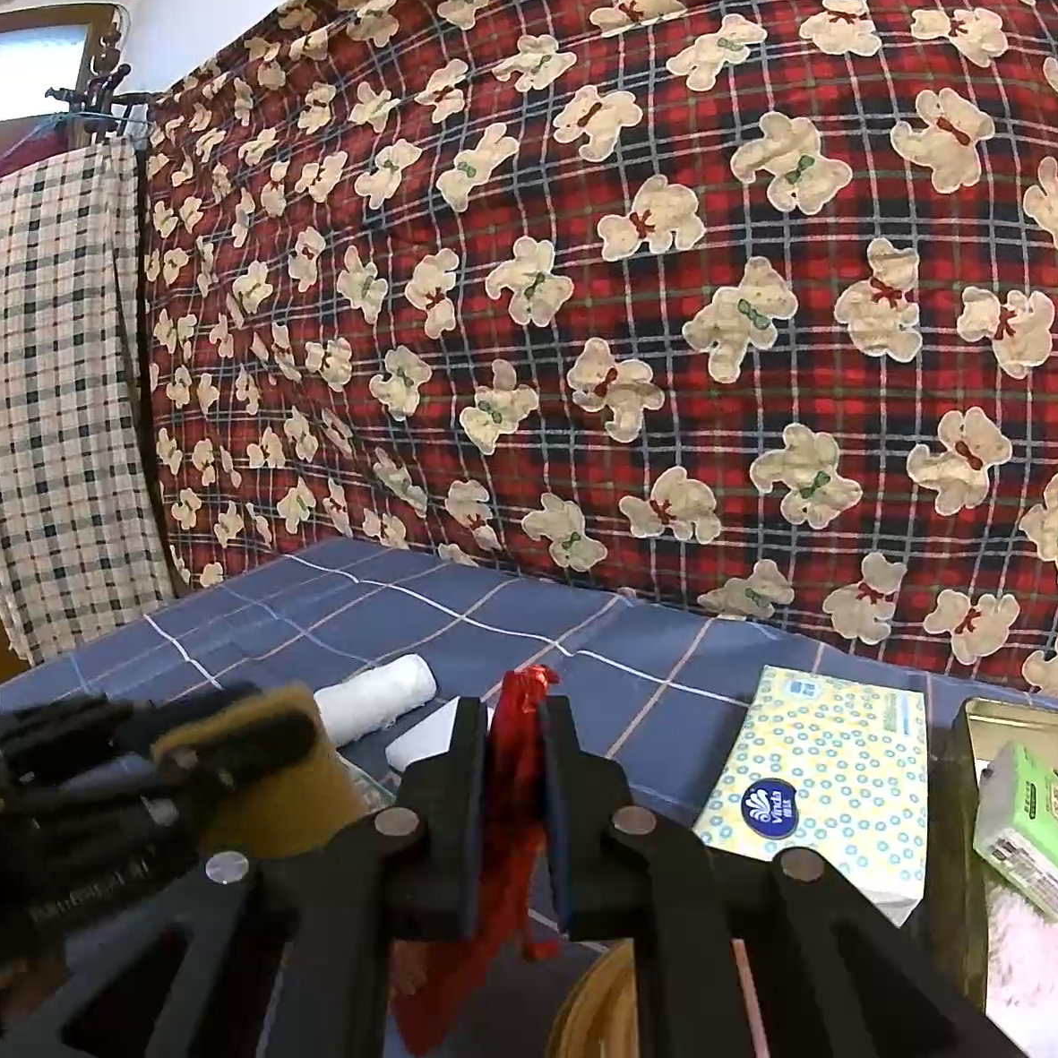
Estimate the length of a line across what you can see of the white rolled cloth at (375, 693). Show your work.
Real span: about 3.6 cm
Opposite edges: (366, 670), (389, 725)
Span in pixels = sqrt((389 - 366)^2 + (725 - 670)^2) = 60 px
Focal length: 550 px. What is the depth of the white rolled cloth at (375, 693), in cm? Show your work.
Distance from the camera = focal length * real span / span in pixels = 550 * 3.6 / 60 = 33.0 cm
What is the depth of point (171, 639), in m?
0.415
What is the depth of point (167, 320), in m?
0.725
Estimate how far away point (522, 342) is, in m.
0.387
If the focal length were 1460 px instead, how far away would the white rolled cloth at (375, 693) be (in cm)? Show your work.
Distance from the camera = focal length * real span / span in pixels = 1460 * 3.6 / 60 = 87.6 cm
